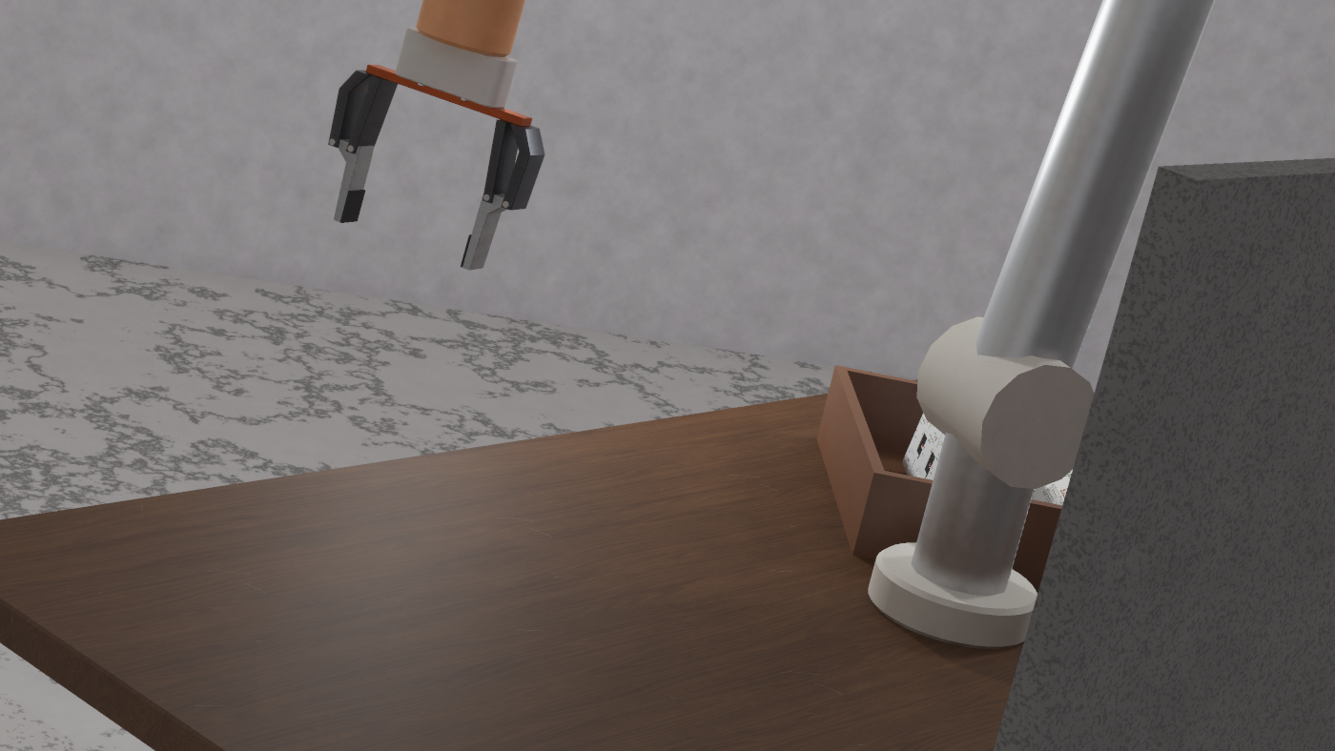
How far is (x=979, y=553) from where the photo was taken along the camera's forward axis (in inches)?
79.82

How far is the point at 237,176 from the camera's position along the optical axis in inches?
212.46

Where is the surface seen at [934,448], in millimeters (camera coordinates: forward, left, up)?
(2306, -239, -65)

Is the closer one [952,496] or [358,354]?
[952,496]

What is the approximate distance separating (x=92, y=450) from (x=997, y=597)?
259.9 centimetres

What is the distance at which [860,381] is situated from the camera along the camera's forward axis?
2428mm

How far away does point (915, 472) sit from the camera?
92.20 inches

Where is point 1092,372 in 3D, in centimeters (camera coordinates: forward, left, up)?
(596.8, -98.2, 0.8)

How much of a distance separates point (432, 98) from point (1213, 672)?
424.5 cm

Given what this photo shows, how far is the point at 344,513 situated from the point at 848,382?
574 millimetres

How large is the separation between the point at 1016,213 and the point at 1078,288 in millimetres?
3863

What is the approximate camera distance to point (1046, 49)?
18.633 ft

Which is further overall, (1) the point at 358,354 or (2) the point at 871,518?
(1) the point at 358,354

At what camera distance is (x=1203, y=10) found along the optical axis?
1929 millimetres

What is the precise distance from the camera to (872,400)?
243.4cm

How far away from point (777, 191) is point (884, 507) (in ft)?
11.612

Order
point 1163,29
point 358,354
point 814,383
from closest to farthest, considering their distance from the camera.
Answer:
point 1163,29
point 358,354
point 814,383

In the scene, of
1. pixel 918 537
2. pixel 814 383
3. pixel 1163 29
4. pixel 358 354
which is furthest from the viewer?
pixel 814 383

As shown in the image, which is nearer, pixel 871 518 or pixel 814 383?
pixel 871 518

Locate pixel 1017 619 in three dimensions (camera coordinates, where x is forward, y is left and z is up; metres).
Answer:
(2.031, -0.276, -0.192)

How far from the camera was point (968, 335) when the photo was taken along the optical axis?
2034 millimetres

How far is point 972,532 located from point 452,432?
2.874 metres

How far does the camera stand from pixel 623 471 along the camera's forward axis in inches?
88.29
